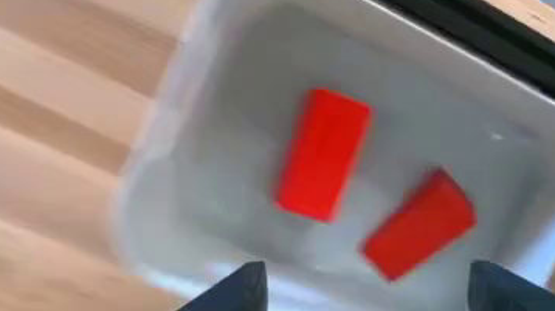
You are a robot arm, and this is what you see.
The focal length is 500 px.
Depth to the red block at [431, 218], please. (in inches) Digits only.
11
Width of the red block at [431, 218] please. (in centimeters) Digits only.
3
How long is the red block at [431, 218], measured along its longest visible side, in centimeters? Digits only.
7
